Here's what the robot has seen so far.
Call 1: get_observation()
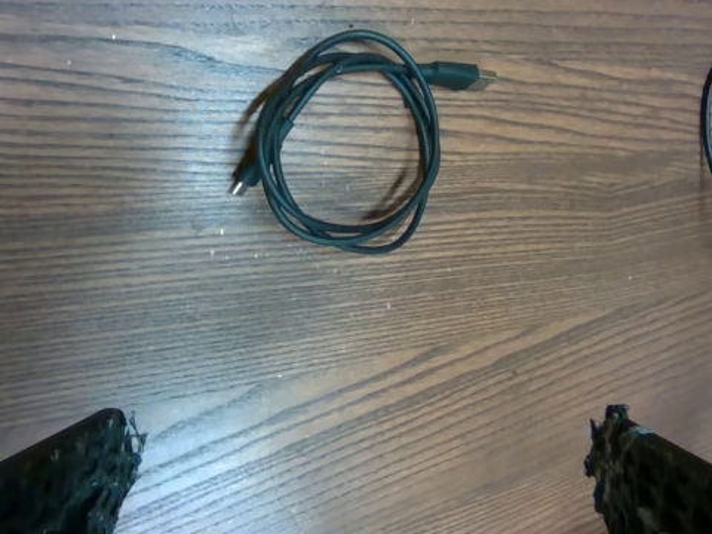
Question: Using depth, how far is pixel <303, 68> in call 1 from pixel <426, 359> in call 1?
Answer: 17.2 cm

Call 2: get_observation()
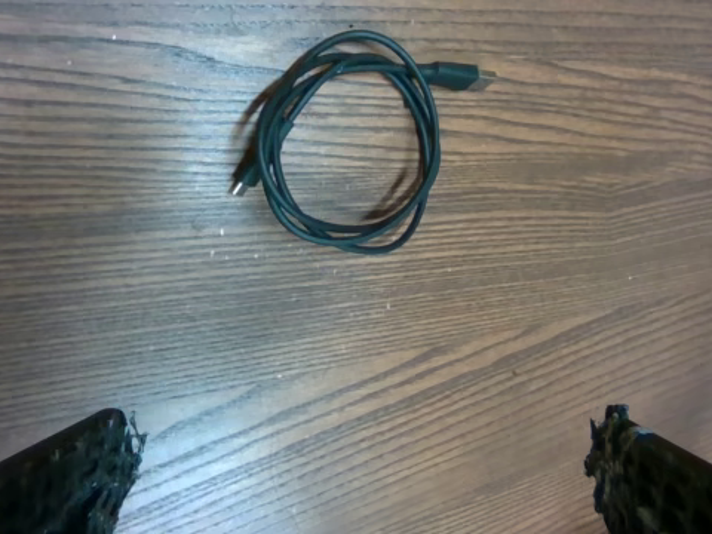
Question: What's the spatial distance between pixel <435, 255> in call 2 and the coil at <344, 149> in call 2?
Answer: 8.0 cm

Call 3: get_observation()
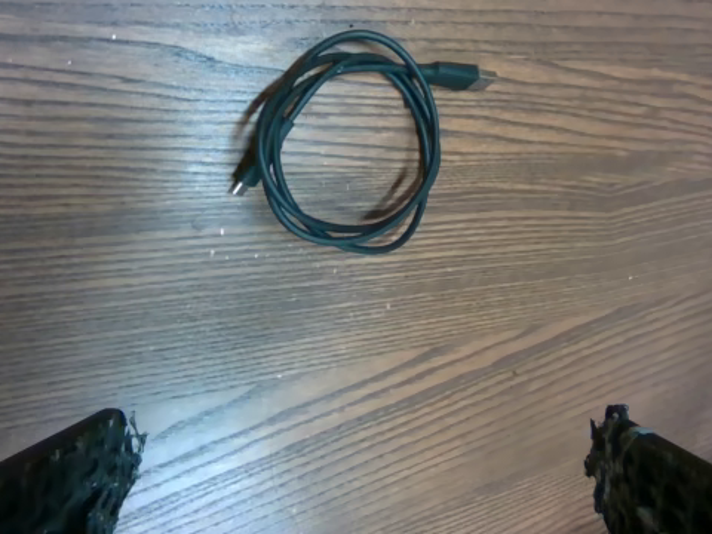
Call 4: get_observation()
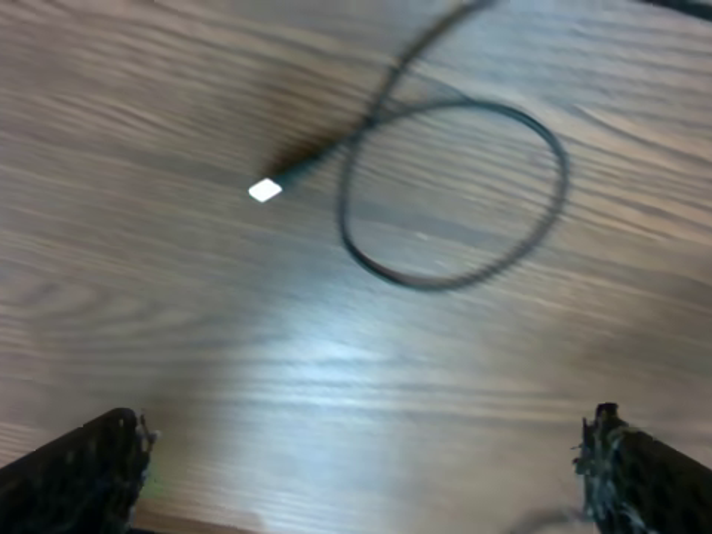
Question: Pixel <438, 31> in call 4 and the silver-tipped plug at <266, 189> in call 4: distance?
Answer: 11.5 cm

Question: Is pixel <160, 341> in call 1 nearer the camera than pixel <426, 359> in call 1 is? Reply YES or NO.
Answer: YES

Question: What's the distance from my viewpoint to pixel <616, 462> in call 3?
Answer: 8.7 cm

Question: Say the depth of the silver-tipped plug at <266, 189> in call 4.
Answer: 25.7 cm

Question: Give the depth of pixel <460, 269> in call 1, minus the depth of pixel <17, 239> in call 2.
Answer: 8.7 cm

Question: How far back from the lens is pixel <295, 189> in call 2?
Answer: 23.3 cm

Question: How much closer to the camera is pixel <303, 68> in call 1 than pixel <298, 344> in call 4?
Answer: 8.5 cm

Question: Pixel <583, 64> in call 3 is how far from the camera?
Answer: 28.4 cm

